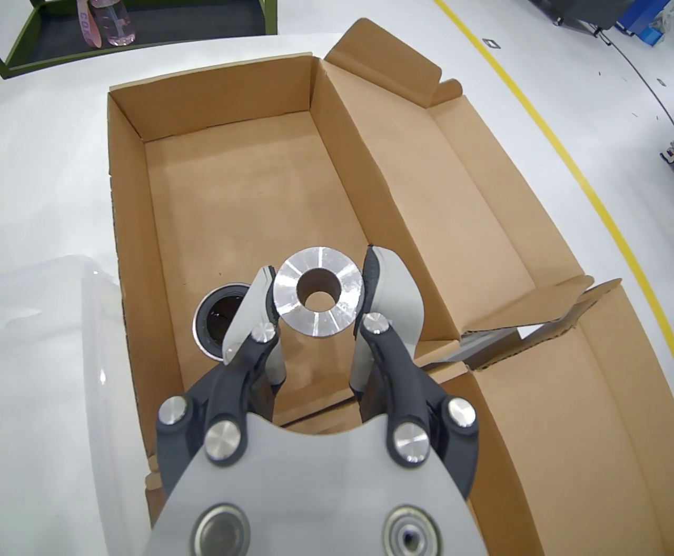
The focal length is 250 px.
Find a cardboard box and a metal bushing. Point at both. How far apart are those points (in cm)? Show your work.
Cardboard box: pixel (574, 404), depth ~ 20.6 cm
Metal bushing: pixel (314, 269), depth ~ 11.1 cm
Gap across the image ~ 26.2 cm
Depth gap = 20.6 - 11.1 = 9.5 cm
Total distance = sqrt(gap across the image**2 + depth gap**2) = sqrt(26.2**2 + 9.5**2) = 27.9 cm
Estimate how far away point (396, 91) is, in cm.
32.1
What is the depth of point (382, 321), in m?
0.091
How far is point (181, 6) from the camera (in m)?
0.688
